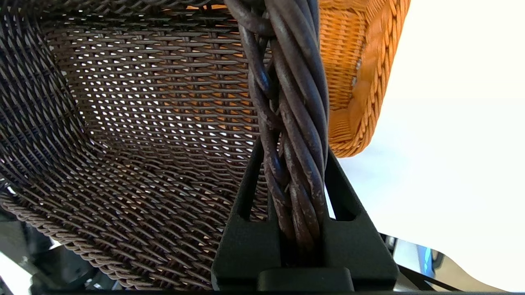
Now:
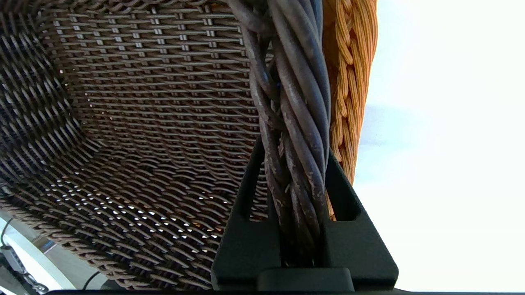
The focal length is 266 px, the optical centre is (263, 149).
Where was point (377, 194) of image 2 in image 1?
[375, 166]
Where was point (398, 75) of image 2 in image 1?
[398, 72]
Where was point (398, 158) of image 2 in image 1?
[394, 135]
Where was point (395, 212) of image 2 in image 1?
[388, 182]
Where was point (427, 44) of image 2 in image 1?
[419, 52]
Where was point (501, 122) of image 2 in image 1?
[467, 110]
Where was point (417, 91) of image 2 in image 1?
[410, 84]
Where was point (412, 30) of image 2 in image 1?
[409, 41]
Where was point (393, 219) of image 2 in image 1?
[385, 188]
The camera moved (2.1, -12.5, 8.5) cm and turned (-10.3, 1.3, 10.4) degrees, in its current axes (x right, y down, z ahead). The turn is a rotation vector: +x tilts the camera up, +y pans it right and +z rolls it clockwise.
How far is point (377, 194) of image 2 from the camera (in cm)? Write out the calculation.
In image 1: (375, 166)
Lens distortion: small
With the camera's turn undone = (375, 166) rotated by (10.3, -1.3, -10.4) degrees = (366, 98)
Shift in y = 98 - 194 = -96 px
Pixels from centre = 98 - 149 = -51 px
Depth = (focal length · move down - pixels from centre · move ahead) / shift = (266 · (-12.5) - (-51) · 8.5) / (-96) = (-3325 - (-433.5)) / (-96) = -2891.5 / (-96) = 30.1 cm
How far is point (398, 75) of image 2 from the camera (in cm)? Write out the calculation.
In image 1: (398, 72)
Lens distortion: small
With the camera's turn undone = (398, 72) rotated by (10.3, -1.3, -10.4) degrees = (379, -7)
Shift in y = -7 - 75 = -82 px
Pixels from centre = -7 - 149 = -156 px
Depth = (focal length · move down - pixels from centre · move ahead) / shift = (266 · (-12.5) - (-156) · 8.5) / (-82) = (-3325 - (-1326)) / (-82) = -1999 / (-82) = 24.4 cm
